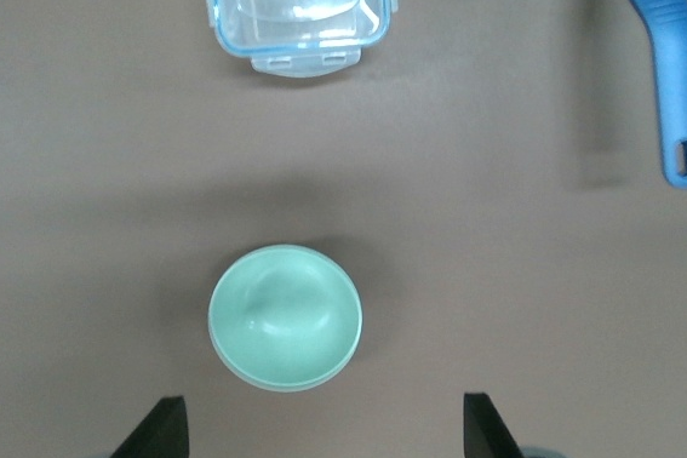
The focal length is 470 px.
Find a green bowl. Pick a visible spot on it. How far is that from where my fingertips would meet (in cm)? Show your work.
Where the fingertips would meet: at (325, 402), depth ≈ 16.4 cm
Green bowl: at (285, 309), depth ≈ 45.4 cm
Ahead = object depth - fingertip depth = 45.4 - 16.4 = 29.0 cm
Right of the fingertips ≈ -5.8 cm
Down from the fingertips ≈ 1.5 cm
Distance = √(ahead² + right² + down²) = √(29.0² + (-5.8)² + 1.5²) = 29.6 cm
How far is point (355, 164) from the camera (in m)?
0.43
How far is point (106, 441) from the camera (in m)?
0.48
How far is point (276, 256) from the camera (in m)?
0.44
